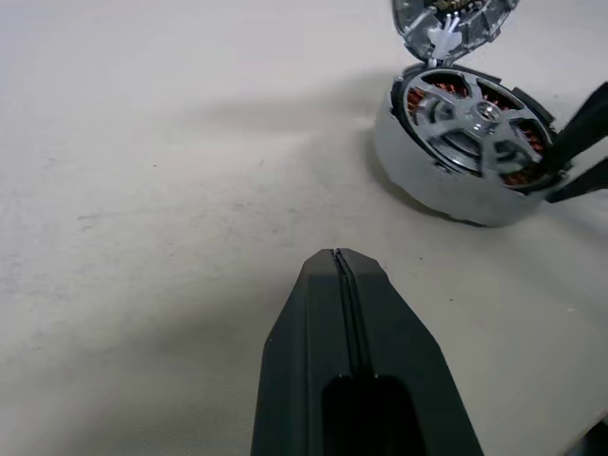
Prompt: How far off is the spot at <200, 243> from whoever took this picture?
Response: about 0.165 m

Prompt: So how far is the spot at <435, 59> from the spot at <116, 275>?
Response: about 0.190 m

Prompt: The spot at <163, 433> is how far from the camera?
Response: about 0.112 m

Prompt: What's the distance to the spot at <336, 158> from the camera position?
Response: about 0.209 m

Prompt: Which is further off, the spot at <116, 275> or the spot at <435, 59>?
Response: the spot at <435, 59>

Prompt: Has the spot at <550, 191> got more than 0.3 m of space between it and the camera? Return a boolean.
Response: false

